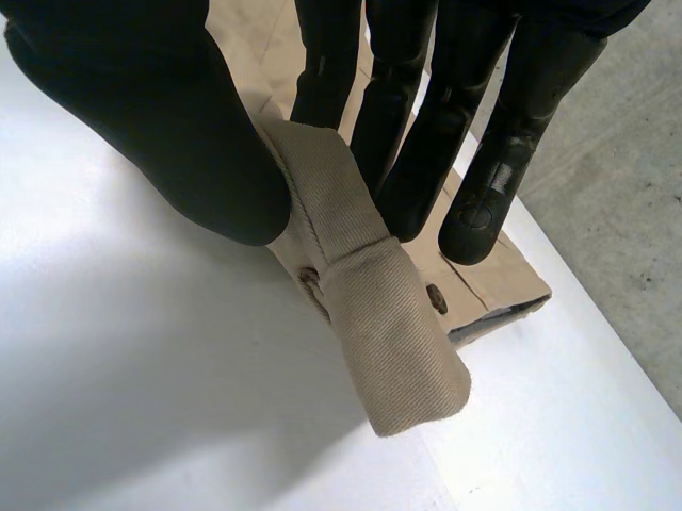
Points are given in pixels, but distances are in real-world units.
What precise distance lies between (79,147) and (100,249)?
5.7cm

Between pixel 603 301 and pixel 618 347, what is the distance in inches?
3.12

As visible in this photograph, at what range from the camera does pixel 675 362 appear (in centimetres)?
57.8

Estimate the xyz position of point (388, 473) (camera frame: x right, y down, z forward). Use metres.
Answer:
(0.024, 0.102, 0.193)

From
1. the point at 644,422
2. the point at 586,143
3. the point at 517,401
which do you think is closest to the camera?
the point at 517,401

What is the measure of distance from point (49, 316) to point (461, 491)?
8.14 inches

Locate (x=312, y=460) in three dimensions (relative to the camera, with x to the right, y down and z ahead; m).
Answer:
(-0.010, 0.086, 0.173)

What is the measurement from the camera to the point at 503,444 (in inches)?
10.37

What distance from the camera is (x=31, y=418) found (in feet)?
0.413

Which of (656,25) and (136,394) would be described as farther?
(656,25)

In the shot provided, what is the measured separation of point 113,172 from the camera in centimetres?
19.4

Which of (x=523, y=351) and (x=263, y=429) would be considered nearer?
(x=263, y=429)

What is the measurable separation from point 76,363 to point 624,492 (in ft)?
1.323

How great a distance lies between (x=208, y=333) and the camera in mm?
176

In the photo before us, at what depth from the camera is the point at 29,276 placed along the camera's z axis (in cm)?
14.8

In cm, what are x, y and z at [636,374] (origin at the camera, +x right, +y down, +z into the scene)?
(40.5, 16.6, 56.2)

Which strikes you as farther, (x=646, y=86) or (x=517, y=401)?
(x=646, y=86)

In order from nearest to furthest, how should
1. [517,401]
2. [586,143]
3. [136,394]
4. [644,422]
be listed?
[136,394], [517,401], [644,422], [586,143]

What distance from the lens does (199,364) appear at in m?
0.166

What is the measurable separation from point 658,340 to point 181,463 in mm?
679

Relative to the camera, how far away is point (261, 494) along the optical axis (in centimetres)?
15.2

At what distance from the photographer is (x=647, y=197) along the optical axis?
59.6 centimetres

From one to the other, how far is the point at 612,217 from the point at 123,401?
2.270 ft
